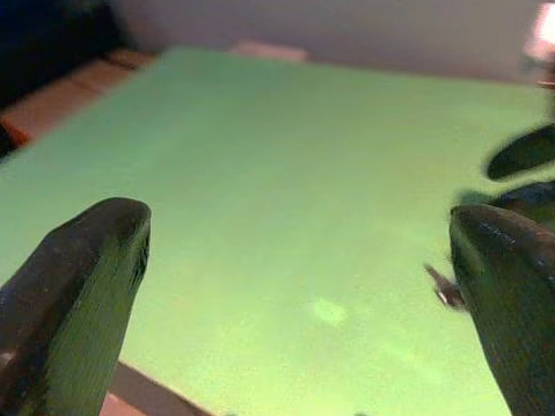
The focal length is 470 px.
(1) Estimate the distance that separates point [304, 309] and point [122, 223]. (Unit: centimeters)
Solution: The Euclidean distance from point [304, 309] to point [122, 223] measures 27.6 centimeters.
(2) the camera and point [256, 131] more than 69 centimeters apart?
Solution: no
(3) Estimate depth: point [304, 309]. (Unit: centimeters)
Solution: The range from the camera to point [304, 309] is 34.6 centimeters.
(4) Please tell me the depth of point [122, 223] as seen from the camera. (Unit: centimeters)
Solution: Looking through the camera, point [122, 223] is about 8.4 centimeters away.
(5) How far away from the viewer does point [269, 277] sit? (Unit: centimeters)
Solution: From the viewpoint of this photo, point [269, 277] is 37.1 centimeters away.
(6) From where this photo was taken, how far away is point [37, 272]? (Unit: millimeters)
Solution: From the viewpoint of this photo, point [37, 272] is 67 millimeters away.
